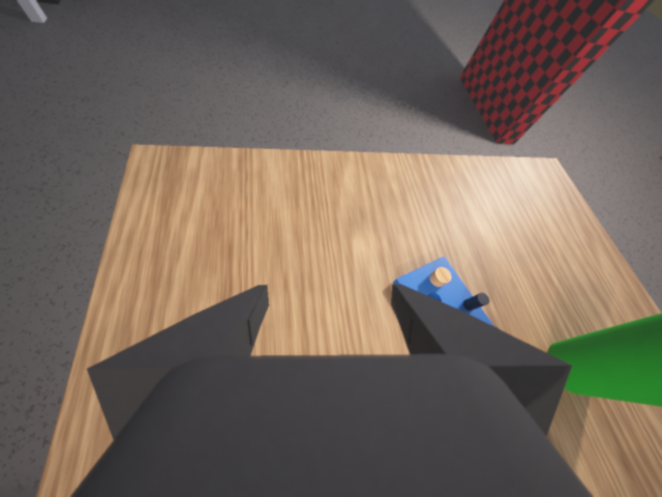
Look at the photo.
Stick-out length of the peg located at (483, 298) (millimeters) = 24
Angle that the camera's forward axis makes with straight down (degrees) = 29
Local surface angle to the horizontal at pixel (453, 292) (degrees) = 0
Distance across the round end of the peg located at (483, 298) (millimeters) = 13
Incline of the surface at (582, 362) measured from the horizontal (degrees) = 84
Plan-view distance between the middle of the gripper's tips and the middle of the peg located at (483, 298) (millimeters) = 172
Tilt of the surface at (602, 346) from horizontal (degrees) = 84
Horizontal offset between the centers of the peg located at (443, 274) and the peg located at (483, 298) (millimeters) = 41
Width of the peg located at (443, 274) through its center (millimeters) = 18
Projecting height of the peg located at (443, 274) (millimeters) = 12
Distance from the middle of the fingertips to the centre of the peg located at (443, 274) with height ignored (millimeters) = 151
